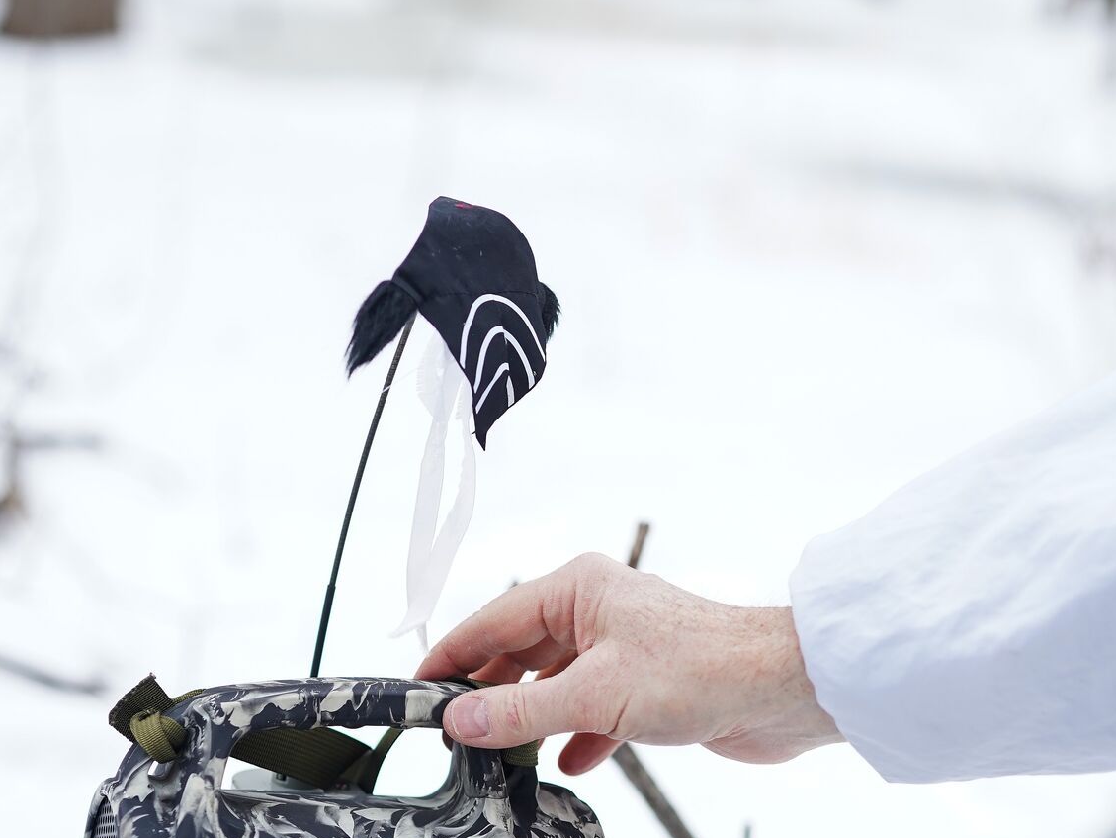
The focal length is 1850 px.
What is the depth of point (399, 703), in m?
0.734
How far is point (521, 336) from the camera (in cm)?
77.9
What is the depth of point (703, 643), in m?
0.735
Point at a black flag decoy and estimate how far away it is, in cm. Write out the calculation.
Position in the image: (467, 306)
Edges: (425, 217), (524, 395)
Size in the image = sqrt((524 - 425)^2 + (395 - 217)^2) = 204 px
Actual size: about 8.5 cm
Distance from the camera = focal length * actual size / size in the image = 1850 * 8.5 / 204 = 77.1 cm
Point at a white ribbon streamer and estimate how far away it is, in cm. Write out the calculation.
Position in the image: (429, 487)
Edges: (425, 646), (448, 349)
Size in the image = sqrt((448 - 425)^2 + (646 - 349)^2) = 298 px
Actual size: about 12.7 cm
Distance from the camera = focal length * actual size / size in the image = 1850 * 12.7 / 298 = 78.8 cm
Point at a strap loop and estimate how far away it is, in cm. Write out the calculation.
Position in the image: (272, 743)
Edges: (108, 720), (534, 766)
Size in the image = sqrt((534 - 108)^2 + (766 - 720)^2) = 428 px
Actual size: about 18.2 cm
Distance from the camera = focal length * actual size / size in the image = 1850 * 18.2 / 428 = 78.7 cm
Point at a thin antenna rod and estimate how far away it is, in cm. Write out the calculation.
Position in the image: (353, 496)
Edges: (311, 675), (414, 314)
Size in the image = sqrt((414 - 311)^2 + (675 - 314)^2) = 375 px
Actual size: about 16.2 cm
Distance from the camera = focal length * actual size / size in the image = 1850 * 16.2 / 375 = 79.9 cm
